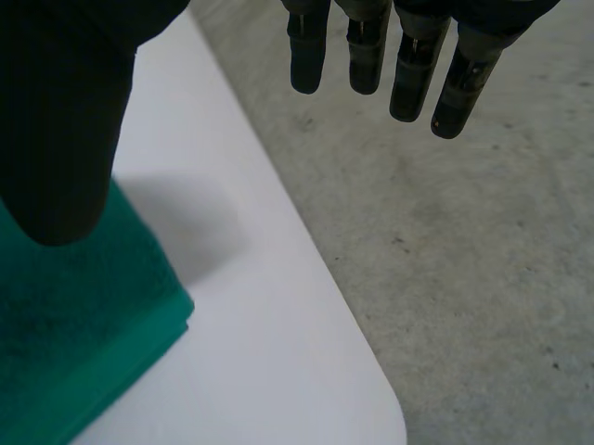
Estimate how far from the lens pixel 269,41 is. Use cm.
49.7 centimetres
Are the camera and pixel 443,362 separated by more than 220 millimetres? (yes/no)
Yes
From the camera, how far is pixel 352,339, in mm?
479 millimetres
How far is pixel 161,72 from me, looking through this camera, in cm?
36.6 centimetres
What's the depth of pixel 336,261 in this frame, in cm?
52.4 centimetres
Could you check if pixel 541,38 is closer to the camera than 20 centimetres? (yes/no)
No
